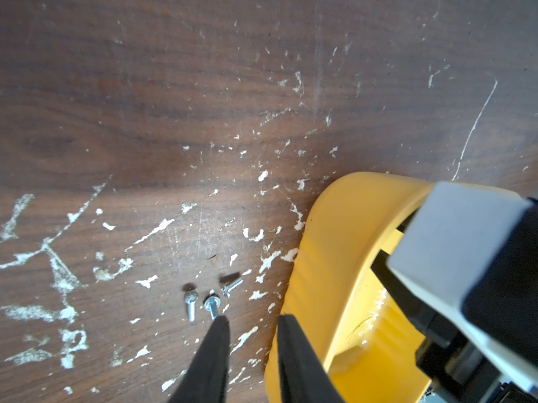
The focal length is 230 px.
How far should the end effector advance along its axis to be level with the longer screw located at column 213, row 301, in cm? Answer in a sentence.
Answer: Looking down the gripper's axis, the fingertips are behind the longer screw located at column 213, row 301 by 5.4 cm.
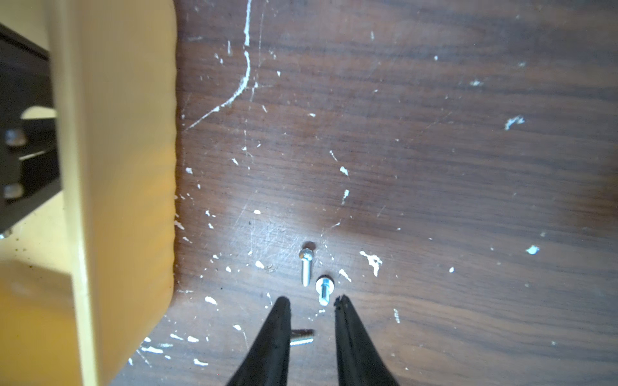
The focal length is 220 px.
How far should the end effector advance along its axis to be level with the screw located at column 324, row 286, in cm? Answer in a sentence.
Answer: Looking down the gripper's axis, the fingertips are behind the screw located at column 324, row 286 by 3.8 cm.
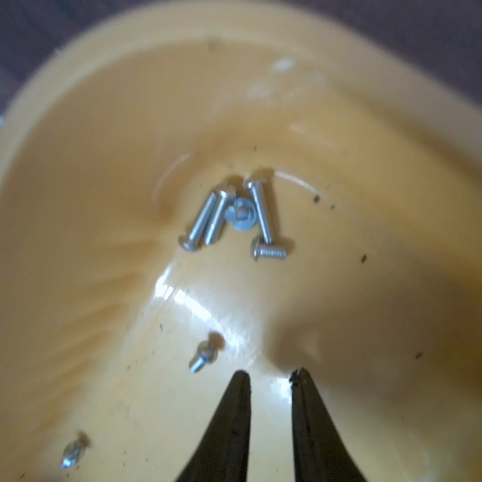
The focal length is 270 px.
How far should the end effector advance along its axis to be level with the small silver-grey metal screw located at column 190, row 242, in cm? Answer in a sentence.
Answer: Looking down the gripper's axis, the fingertips are behind the small silver-grey metal screw located at column 190, row 242 by 3.4 cm.
